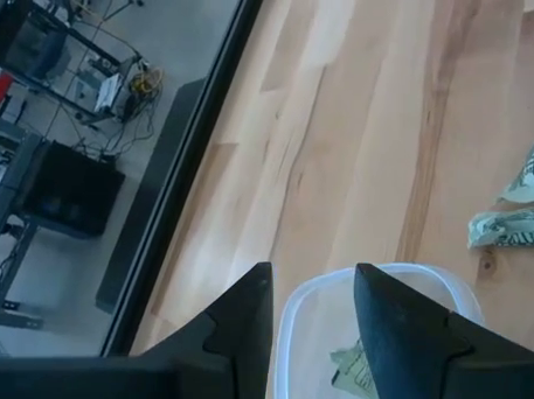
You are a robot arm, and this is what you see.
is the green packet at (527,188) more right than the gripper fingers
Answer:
Yep
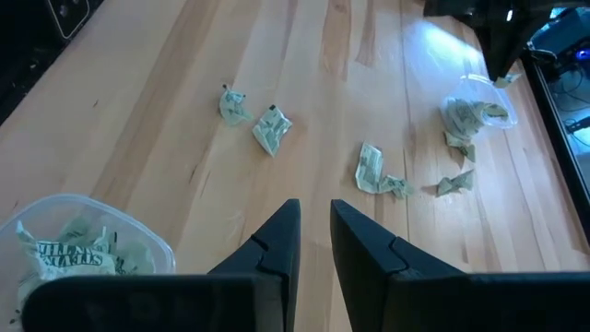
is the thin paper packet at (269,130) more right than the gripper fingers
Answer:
Nope
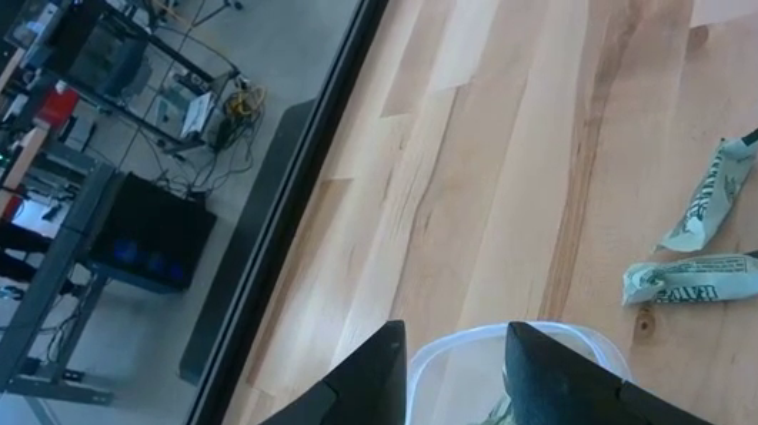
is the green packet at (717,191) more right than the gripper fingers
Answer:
Yep
